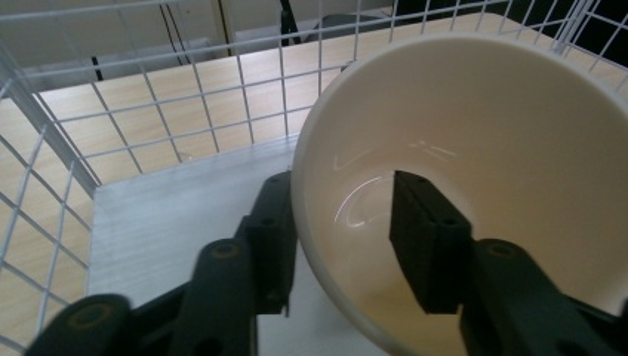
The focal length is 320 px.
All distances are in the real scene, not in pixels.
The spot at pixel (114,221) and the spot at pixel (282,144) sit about 11.4 centimetres from each other.
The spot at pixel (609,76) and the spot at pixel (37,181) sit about 51.3 centimetres from each other.
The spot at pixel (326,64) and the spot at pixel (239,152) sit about 16.7 centimetres from each other.
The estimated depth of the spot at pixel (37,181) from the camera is 22.1 centimetres.
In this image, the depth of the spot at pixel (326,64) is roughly 34.0 centimetres.
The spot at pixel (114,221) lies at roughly 18.4 centimetres from the camera.
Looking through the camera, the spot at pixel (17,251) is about 18.3 centimetres away.
